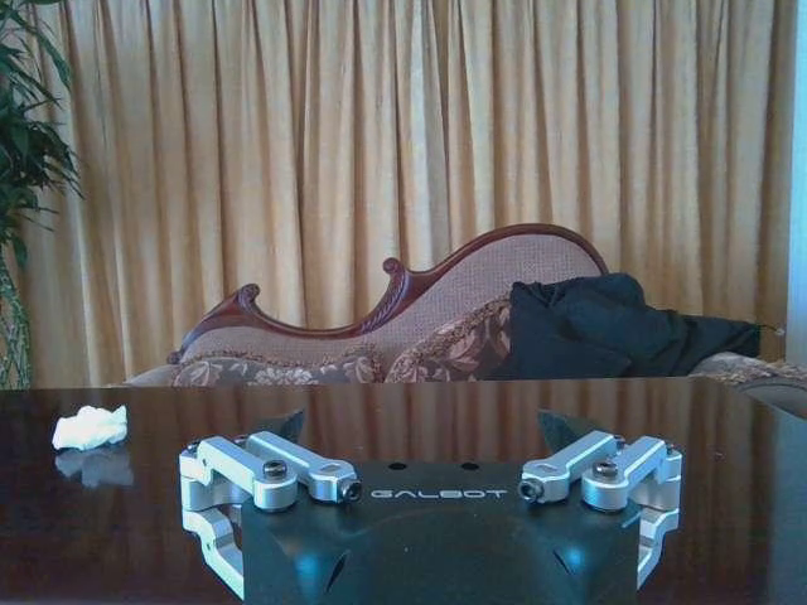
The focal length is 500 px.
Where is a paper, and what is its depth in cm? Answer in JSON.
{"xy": [93, 427], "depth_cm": 48.3}
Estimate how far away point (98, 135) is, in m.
2.404
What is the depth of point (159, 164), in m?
2.401
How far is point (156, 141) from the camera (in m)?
2.390
